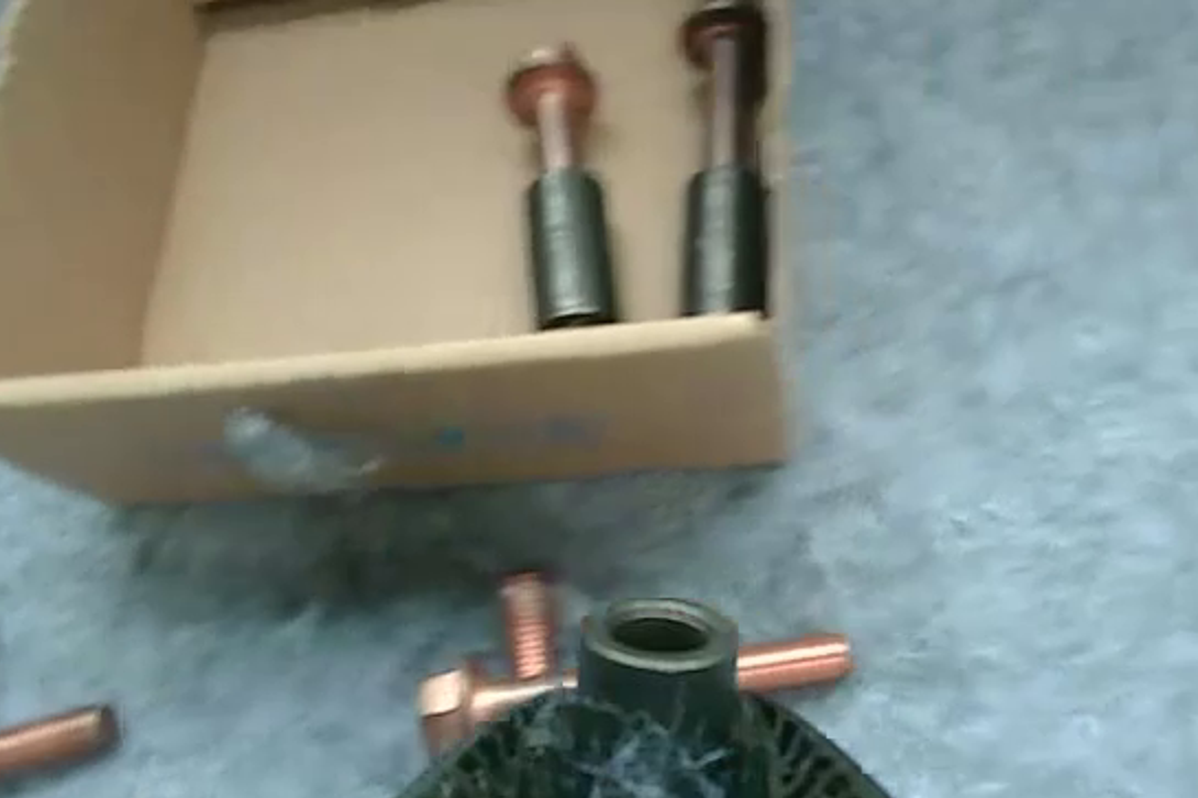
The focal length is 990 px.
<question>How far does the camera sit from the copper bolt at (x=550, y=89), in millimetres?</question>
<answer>212 mm or so.</answer>
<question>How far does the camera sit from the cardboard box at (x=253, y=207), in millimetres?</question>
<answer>236 mm or so.</answer>
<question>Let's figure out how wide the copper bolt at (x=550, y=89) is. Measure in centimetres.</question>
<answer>Best guess: 1.8 cm.</answer>
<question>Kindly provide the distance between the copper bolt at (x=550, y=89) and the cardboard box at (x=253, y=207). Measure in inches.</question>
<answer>Best guess: 3.1 in.</answer>
